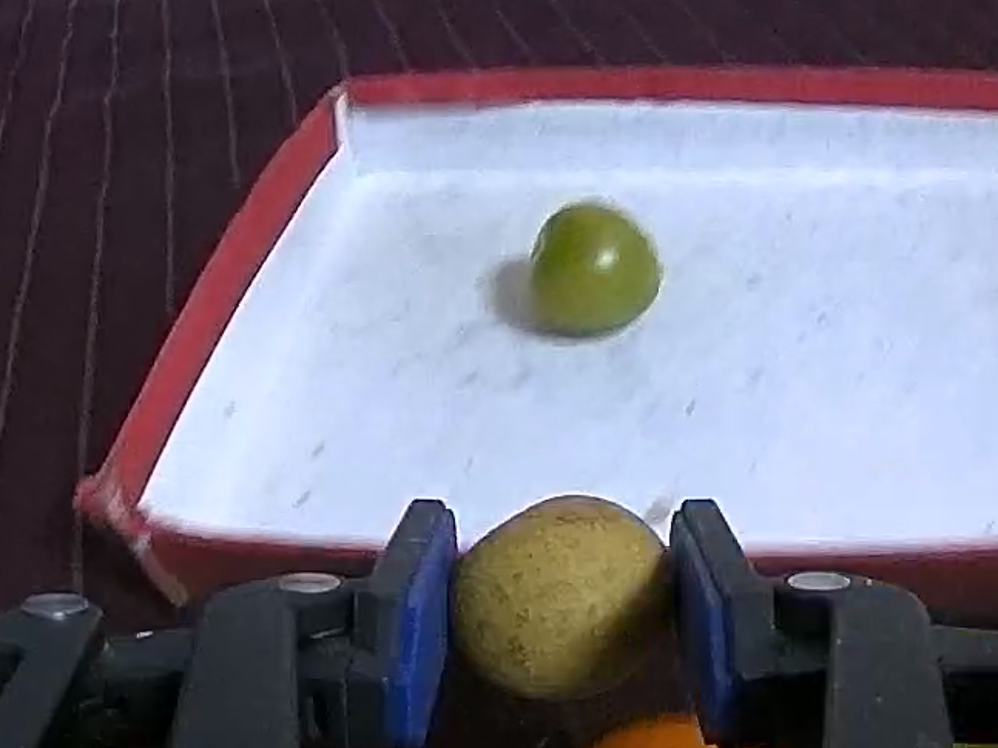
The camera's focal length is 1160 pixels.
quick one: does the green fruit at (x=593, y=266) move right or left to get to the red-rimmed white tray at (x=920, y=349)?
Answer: right
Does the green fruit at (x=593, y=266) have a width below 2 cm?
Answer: no
